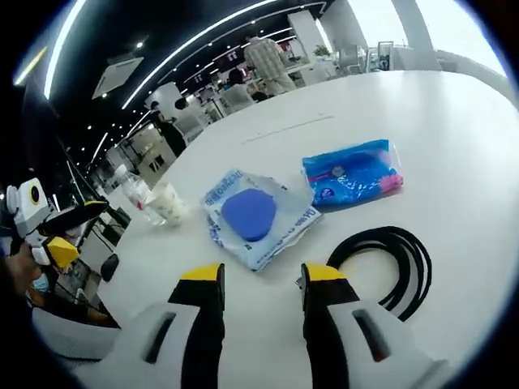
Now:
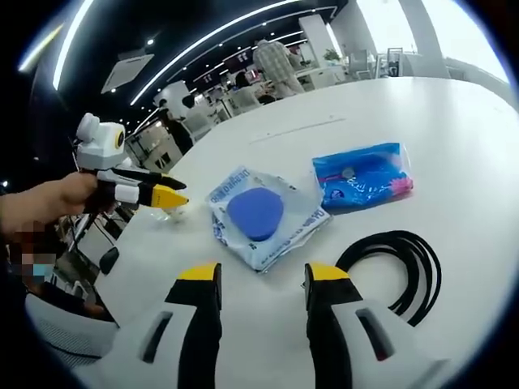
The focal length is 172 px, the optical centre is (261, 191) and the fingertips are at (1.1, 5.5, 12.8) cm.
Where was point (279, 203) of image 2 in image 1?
[271, 203]
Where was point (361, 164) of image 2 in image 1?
[351, 162]
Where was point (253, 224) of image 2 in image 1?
[247, 225]
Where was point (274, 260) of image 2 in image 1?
[269, 259]
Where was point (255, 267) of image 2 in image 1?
[251, 266]
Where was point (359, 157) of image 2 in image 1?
[349, 155]
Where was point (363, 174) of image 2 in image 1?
[353, 172]
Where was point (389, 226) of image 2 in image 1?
[379, 222]
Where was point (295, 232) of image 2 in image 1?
[288, 231]
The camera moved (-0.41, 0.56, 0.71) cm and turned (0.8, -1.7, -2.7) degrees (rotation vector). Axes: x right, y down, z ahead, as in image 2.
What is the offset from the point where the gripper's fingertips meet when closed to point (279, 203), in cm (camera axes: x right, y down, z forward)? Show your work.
Same point in image 1: (271, 203)
Lens distortion: small
With the camera's turn undone = (271, 203) rotated by (-0.8, 1.7, 2.7) degrees = (276, 206)
Shift in x = 276 - 279 = -3 px, too small to triangulate
Depth ≈ 23.7 cm
Right of the camera = (x - centre x) · depth / focal length = (279 - 261) · 23.7 / 172 = 2.5 cm
Down from the camera = (y - centre y) · depth / focal length = (203 - 191) · 23.7 / 172 = 1.7 cm
Offset = (right, down, depth) - fingertips = (2.5, 1.7, 23.7) - (1.1, 5.5, 12.8) = (1.4, -3.8, 10.9) cm
Between the fingers? no
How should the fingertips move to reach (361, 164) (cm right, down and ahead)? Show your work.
Same point in image 1: (351, 162)
Lens distortion: too large to triangulate
Depth ≈ 19.7 cm
Right of the camera ≈ 13.1 cm
Down from the camera ≈ -3.6 cm
Offset = (right, down, depth) - fingertips = (13.1, -3.6, 19.7) - (1.1, 5.5, 12.8) = (12.0, -9.1, 6.9) cm
Between the fingers? no
